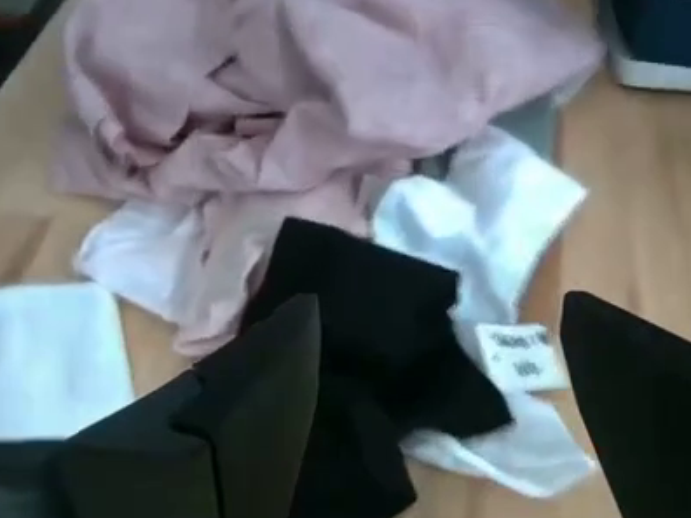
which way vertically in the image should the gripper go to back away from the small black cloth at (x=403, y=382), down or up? up
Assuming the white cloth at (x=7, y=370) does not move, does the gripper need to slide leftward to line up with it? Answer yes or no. yes
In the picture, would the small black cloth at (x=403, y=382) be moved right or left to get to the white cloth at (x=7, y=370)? left
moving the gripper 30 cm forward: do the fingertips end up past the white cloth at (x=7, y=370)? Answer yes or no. yes
